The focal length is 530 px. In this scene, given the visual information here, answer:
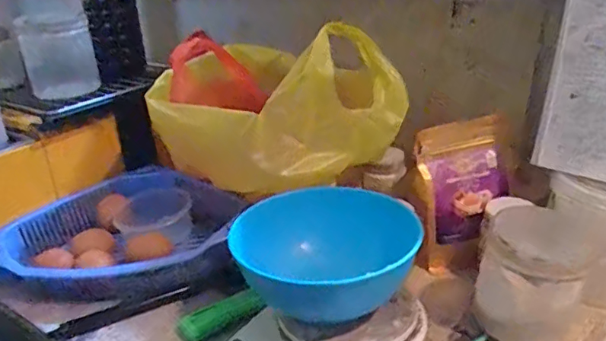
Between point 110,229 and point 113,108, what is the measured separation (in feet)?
0.588

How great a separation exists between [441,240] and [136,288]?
34.0 cm

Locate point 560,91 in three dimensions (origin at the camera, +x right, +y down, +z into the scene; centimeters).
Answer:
(25.5, -7.8, 51.9)

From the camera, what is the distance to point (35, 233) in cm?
66.1

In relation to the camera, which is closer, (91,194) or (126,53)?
(91,194)

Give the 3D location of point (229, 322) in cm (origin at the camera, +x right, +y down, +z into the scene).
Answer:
(-7.3, 15.0, 51.8)

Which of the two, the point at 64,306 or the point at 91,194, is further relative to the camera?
the point at 91,194

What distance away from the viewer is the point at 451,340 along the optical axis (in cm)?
50.4

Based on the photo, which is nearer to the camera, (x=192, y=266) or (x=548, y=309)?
(x=548, y=309)

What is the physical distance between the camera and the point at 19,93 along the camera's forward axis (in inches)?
30.90

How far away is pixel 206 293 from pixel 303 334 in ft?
0.418

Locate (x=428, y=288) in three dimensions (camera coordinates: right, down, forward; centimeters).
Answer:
(13.7, 12.9, 57.4)

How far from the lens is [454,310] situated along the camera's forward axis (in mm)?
548

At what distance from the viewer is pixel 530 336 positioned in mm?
480

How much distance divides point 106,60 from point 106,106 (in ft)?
0.267

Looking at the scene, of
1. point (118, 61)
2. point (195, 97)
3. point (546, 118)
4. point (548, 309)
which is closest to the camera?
point (548, 309)

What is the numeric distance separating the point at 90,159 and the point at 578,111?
638mm

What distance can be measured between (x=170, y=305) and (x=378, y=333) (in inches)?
8.94

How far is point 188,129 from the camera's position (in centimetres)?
66.7

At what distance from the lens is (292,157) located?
0.570 m

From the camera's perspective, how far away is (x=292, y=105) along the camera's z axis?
1.821 ft

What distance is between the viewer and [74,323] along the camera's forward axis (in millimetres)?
538

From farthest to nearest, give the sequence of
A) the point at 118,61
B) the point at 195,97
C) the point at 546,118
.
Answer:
the point at 118,61 > the point at 195,97 > the point at 546,118
